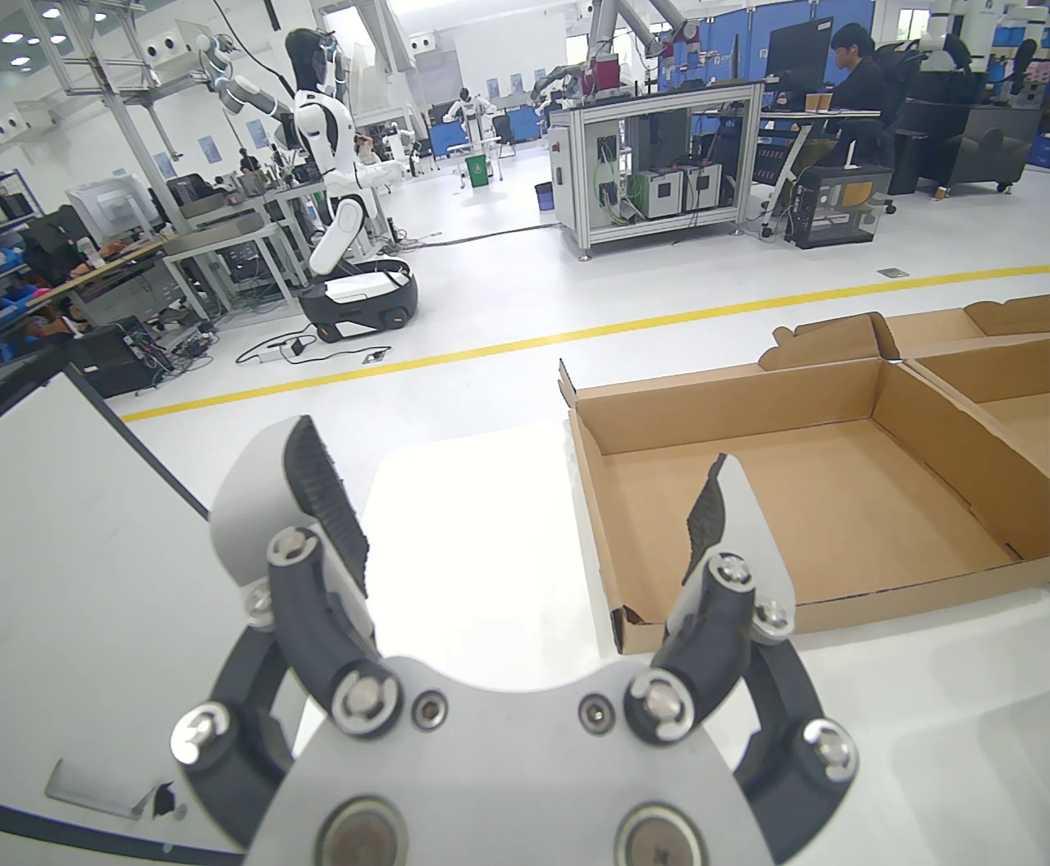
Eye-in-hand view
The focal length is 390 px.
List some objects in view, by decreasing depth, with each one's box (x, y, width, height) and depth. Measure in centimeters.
- blue partition panel: [430, 122, 38, 35], 608.5 cm
- green bin: [465, 154, 24, 34], 568.4 cm
- white humanoid robot: [444, 87, 52, 57], 558.4 cm
- blue bin: [535, 182, 20, 30], 418.5 cm
- white desk: [189, 181, 136, 81], 289.5 cm
- blue partition panel: [706, 10, 42, 71], 248.2 cm
- black computer tower: [64, 317, 94, 81], 235.7 cm
- white humanoid robot: [198, 29, 219, 313], 234.0 cm
- metal frame workbench: [550, 82, 214, 179], 230.2 cm
- white desk: [760, 109, 120, 121], 224.8 cm
- black computer monitor: [765, 17, 68, 76], 213.1 cm
- open cardboard box: [560, 358, 490, 295], 32.6 cm

